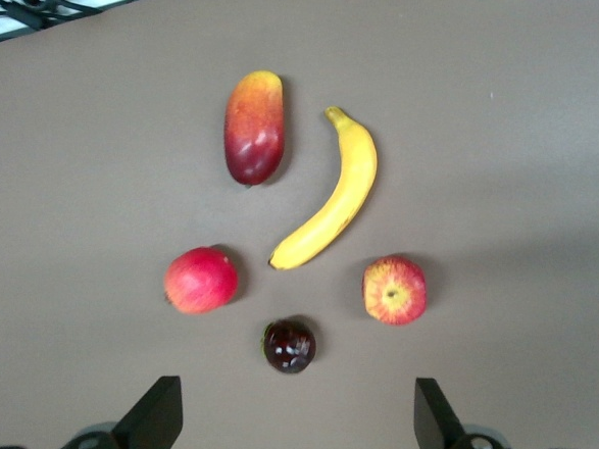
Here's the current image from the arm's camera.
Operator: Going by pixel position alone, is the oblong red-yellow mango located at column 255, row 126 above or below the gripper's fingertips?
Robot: The oblong red-yellow mango located at column 255, row 126 appears above the gripper's fingertips in the image.
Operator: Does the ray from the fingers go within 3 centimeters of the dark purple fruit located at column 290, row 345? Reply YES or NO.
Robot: NO.
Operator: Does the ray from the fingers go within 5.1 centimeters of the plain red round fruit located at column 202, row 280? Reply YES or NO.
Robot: NO.
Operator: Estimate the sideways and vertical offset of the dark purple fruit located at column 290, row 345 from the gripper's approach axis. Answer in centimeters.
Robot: Shift 2.6 centimeters left and 6.8 centimeters down.
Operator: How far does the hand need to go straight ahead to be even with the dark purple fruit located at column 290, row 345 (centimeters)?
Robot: Close to 26.6 centimeters.
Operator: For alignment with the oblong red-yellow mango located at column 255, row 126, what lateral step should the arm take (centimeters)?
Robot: 5.9 centimeters left or so.
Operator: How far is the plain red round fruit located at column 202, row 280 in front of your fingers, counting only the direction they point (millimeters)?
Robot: Still 266 millimeters.
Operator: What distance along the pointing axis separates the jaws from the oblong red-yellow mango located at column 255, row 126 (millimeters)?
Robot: 256 millimeters or so.
